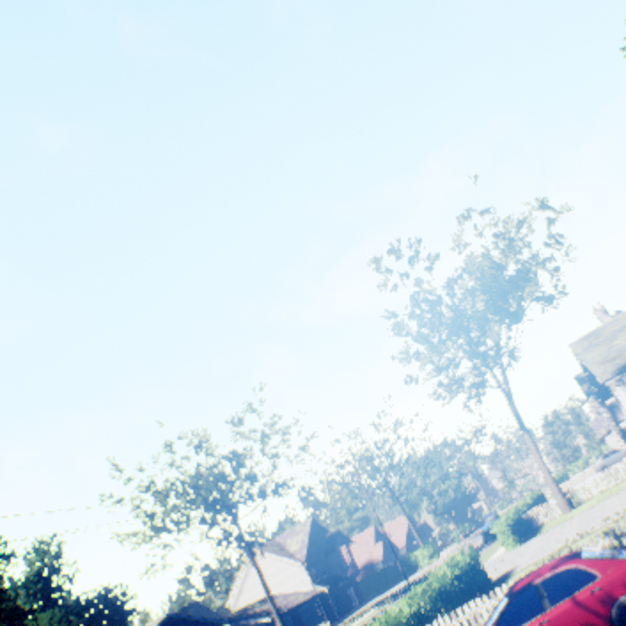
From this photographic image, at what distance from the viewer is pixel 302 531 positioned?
68.0m

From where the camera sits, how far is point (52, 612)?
249ft

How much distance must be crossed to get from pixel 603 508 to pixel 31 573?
8223 centimetres

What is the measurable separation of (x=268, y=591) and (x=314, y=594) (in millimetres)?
14042

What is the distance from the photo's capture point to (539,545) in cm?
2830

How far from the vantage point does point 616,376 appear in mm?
14673

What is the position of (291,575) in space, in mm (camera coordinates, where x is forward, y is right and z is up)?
(63469, -1636, -28806)

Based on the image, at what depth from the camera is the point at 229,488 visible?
47673 millimetres

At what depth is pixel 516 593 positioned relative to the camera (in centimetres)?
1014

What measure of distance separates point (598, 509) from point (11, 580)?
2881 inches

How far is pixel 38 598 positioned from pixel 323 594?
4423 centimetres

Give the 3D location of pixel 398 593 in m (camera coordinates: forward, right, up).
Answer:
(49.73, 7.97, -24.91)

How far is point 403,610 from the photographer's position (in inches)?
665

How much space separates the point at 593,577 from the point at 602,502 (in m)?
25.3

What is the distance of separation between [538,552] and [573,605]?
1898 cm

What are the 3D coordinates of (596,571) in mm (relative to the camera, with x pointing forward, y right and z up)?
(9647, 5246, -4766)

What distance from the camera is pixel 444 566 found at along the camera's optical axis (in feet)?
73.6

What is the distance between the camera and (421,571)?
6336 centimetres
